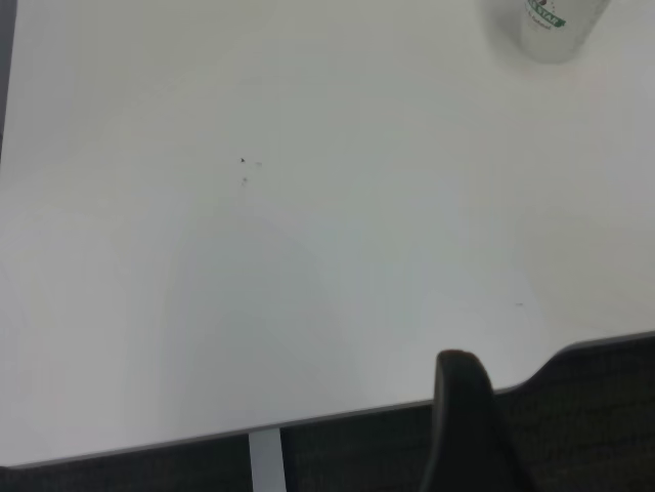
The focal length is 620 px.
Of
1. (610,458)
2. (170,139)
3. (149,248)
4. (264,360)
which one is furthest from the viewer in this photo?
(610,458)

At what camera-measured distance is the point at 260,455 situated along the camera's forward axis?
1.379m

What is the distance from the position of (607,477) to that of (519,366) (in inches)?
40.65

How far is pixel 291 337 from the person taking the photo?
0.496 metres

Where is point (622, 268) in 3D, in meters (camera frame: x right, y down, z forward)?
(0.229, 0.012, 0.504)

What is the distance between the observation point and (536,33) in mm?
575

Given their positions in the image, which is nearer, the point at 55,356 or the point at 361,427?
the point at 55,356

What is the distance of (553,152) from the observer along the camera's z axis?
1.814 feet

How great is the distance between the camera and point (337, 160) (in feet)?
1.847

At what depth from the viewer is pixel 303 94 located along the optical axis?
23.42 inches

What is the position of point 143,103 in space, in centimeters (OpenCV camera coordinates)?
(-18.1, -14.3, 60.1)

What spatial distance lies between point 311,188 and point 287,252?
0.065 m

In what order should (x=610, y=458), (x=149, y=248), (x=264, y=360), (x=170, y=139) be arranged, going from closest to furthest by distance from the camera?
(x=264, y=360)
(x=149, y=248)
(x=170, y=139)
(x=610, y=458)

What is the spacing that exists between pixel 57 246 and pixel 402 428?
40.04 inches

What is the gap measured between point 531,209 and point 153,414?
347 millimetres

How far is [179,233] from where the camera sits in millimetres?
541

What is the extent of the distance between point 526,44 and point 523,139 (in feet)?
0.343

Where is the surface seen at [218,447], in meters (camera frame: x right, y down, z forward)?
(-0.256, 0.429, 1.394)

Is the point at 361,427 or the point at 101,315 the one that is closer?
the point at 101,315

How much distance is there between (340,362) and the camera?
19.11 inches

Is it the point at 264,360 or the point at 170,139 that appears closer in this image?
the point at 264,360

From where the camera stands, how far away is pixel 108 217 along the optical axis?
55.1 cm

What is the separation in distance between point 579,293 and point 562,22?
232 mm
